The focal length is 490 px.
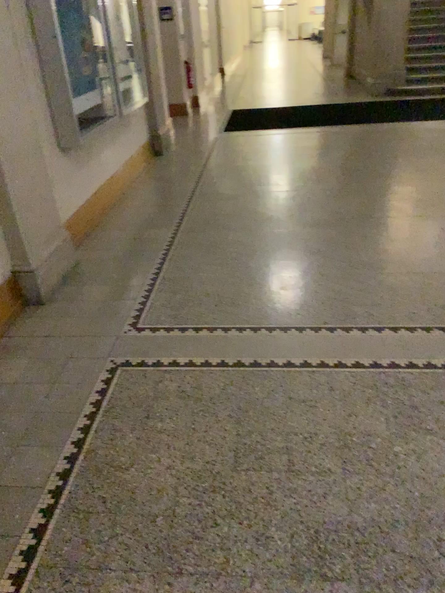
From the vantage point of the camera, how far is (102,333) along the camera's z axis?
8.91 feet

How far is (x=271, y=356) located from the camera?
8.02 ft

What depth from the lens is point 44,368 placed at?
2.47 metres

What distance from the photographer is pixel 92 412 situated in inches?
85.0

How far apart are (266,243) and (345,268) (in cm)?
68

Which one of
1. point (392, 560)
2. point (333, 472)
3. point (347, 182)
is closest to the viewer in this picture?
point (392, 560)

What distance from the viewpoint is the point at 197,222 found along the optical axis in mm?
4137

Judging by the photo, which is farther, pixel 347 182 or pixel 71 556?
pixel 347 182

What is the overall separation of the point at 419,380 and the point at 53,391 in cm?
168

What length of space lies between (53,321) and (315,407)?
161 cm

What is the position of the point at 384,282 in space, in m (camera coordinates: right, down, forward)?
(1.02, -0.05, 3.06)

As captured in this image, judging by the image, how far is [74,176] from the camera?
4.14 meters

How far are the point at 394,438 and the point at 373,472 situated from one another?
21 centimetres

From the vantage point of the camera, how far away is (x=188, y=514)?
1.68 m

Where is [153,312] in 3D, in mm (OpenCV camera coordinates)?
(-403, 133, 2887)

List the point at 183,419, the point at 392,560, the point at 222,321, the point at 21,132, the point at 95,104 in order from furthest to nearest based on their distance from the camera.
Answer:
1. the point at 95,104
2. the point at 21,132
3. the point at 222,321
4. the point at 183,419
5. the point at 392,560

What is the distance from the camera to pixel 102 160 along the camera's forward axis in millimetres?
4688

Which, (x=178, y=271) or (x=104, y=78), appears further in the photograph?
(x=104, y=78)

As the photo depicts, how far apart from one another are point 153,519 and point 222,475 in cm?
29

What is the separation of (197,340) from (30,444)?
0.96m

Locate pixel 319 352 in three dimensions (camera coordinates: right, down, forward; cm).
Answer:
(49, 31, 245)

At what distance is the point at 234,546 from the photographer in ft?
5.13

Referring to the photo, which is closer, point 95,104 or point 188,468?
point 188,468
